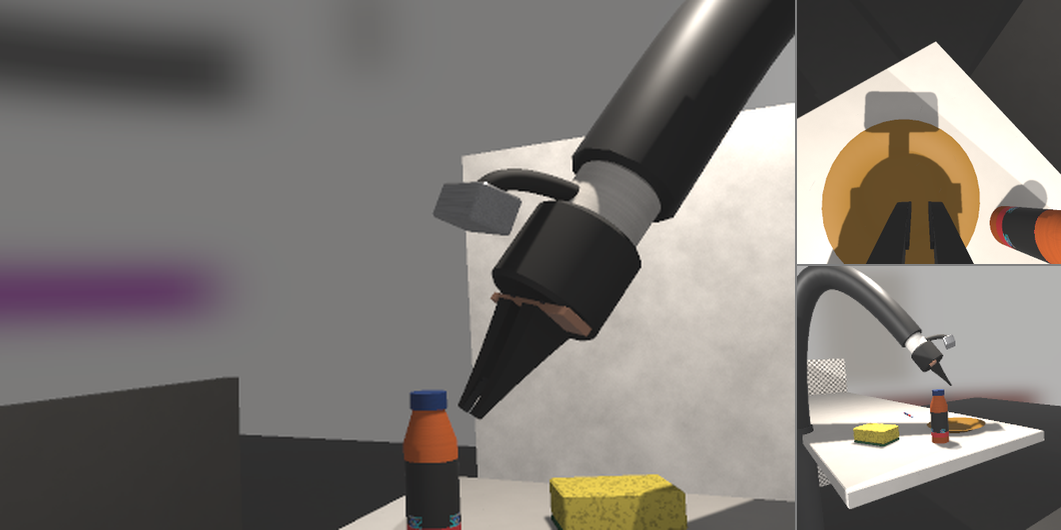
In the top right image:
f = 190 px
I'd like to know the distance between point (1059, 226) and the plate located at (891, 178). Round it. Answer in a sentence.
Answer: The Euclidean distance from point (1059, 226) to the plate located at (891, 178) measures 6 inches.
Point (990, 219) from point (868, 155), distance? Round it. Answer in a sentence.
Answer: The 3D distance between point (990, 219) and point (868, 155) comes to 6 inches.
If you measured from the camera, would the plate located at (891, 178) or point (809, 105) be closer? Answer in a sentence.
Answer: Weighing the plate located at (891, 178) against point (809, 105) for camera distance, the nearer is the plate located at (891, 178).
